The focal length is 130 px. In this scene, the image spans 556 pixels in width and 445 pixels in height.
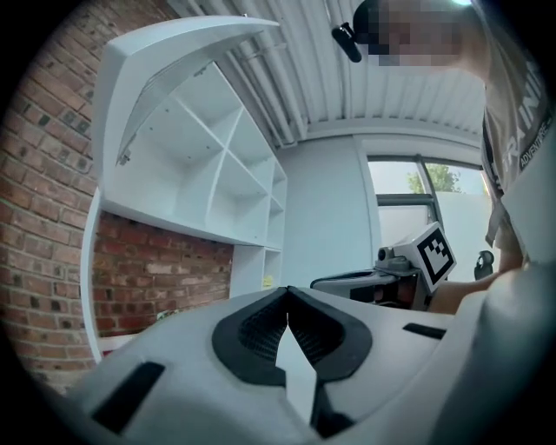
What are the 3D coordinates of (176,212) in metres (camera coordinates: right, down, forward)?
(-0.422, -0.040, 0.446)

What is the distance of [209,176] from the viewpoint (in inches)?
16.75

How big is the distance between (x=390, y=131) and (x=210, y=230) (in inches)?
82.41

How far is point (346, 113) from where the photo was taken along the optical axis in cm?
126.4

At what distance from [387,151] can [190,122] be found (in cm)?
212.6

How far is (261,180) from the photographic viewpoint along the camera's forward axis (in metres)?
0.860

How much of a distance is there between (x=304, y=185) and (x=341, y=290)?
1.377 m

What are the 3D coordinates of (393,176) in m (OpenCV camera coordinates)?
(1.504, -0.613, 1.397)

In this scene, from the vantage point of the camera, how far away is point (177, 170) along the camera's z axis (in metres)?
0.463

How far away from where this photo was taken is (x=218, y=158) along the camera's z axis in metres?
0.439

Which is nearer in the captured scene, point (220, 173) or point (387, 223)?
point (220, 173)

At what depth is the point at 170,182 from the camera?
439 millimetres

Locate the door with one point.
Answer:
(166,79)

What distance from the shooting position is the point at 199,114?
1.677 ft

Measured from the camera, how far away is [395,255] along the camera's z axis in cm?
16.2

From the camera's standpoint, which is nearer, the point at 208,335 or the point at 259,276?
the point at 208,335

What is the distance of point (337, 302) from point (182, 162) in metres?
0.709

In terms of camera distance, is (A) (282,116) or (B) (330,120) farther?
(B) (330,120)
